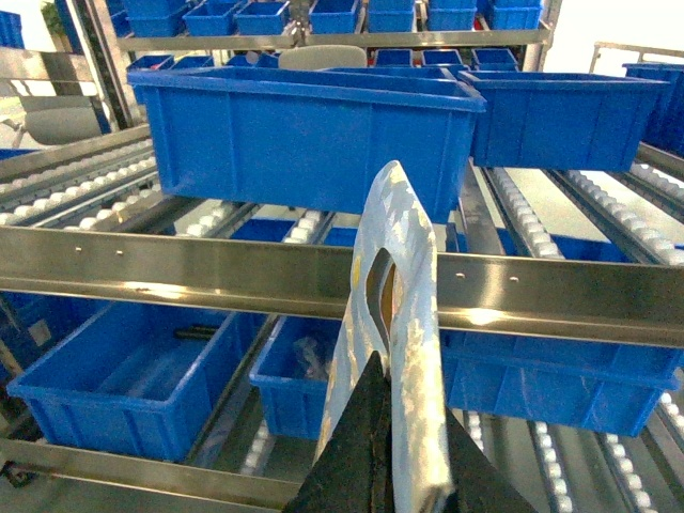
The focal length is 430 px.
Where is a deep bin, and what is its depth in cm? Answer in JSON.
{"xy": [283, 111], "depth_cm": 55.9}
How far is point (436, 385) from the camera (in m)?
0.074
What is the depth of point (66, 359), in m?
0.995
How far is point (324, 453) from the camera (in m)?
0.067
